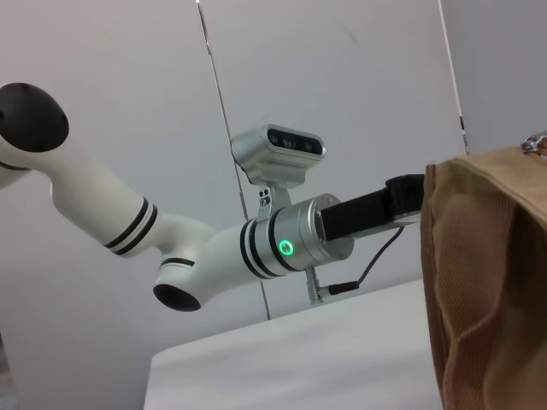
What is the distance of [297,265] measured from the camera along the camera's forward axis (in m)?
0.47

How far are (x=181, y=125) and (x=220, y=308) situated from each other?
303 mm

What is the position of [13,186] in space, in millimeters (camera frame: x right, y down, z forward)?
(-399, -30, 784)

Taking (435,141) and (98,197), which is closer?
(98,197)

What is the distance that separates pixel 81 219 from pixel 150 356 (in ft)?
1.32

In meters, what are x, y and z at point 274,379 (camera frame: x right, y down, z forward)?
(-0.006, 0.216, 0.648)

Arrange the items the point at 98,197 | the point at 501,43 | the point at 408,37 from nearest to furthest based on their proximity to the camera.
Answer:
the point at 98,197 < the point at 501,43 < the point at 408,37

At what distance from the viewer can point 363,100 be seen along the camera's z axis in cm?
88.1

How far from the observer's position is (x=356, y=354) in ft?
2.19

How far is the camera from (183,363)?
0.76 meters

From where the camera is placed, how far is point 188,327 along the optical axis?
83.8cm

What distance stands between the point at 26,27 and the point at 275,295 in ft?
1.85

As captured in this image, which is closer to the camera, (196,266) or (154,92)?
(196,266)

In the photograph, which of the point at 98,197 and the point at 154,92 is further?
the point at 154,92

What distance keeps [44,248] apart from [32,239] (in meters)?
0.02

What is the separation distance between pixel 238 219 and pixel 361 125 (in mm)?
265

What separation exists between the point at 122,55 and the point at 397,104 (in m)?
0.46

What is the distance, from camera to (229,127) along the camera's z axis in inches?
33.10

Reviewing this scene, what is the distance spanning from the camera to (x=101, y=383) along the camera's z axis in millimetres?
814

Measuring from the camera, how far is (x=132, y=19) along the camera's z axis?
80.9 centimetres

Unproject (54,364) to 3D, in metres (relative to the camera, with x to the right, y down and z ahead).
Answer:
(-0.345, 0.242, 0.800)

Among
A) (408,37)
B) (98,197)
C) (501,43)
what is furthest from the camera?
(408,37)

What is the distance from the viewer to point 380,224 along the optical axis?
42.3 centimetres
